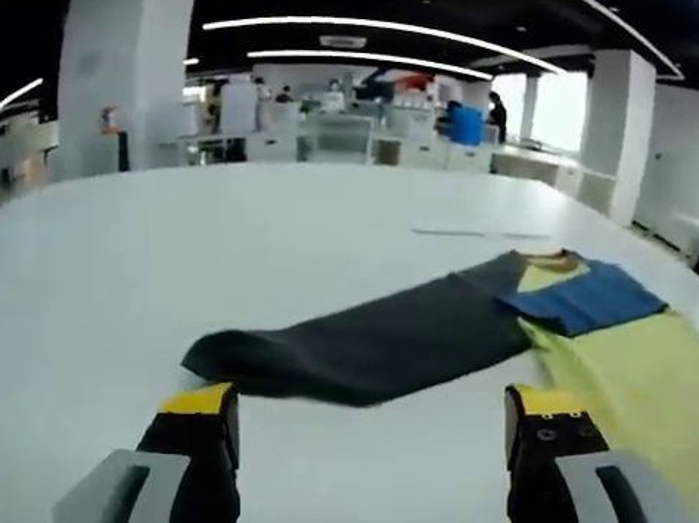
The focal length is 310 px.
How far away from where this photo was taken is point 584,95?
348.9cm

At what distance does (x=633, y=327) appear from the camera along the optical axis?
268 mm

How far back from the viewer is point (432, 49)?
5.186 meters

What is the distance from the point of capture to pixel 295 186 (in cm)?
74.5

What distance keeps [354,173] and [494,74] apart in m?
6.638

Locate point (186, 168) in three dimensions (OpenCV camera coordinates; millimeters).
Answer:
(-564, -315, 941)

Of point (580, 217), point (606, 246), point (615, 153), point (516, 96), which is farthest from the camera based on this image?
point (516, 96)

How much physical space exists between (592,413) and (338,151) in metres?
2.292

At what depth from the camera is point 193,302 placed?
0.316 m

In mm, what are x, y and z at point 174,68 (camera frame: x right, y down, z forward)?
(-1782, -1900, 2326)

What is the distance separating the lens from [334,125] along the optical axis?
2.169 m

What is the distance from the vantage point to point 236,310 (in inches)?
12.23

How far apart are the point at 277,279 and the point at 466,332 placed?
0.729 feet

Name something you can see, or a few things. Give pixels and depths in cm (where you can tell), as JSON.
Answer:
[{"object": "white pillar", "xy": [123, 59]}, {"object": "white table", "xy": [108, 251], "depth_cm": 41.5}, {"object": "grey sleeve", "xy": [359, 346], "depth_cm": 25.9}]

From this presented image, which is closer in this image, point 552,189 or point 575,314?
point 575,314

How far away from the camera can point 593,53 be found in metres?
2.637

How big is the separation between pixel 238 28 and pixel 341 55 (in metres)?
2.181

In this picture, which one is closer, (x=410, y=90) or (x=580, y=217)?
(x=580, y=217)
